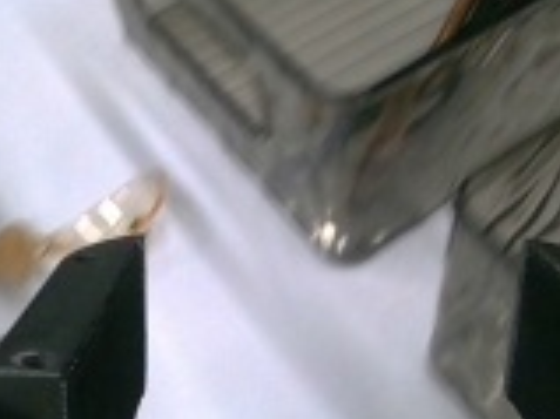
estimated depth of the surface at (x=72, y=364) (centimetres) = 7
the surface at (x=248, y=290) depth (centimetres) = 24
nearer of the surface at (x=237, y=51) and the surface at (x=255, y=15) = surface at (x=237, y=51)
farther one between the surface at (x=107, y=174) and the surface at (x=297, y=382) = surface at (x=107, y=174)
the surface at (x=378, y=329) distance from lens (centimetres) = 23
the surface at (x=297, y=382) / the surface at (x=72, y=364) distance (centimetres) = 16
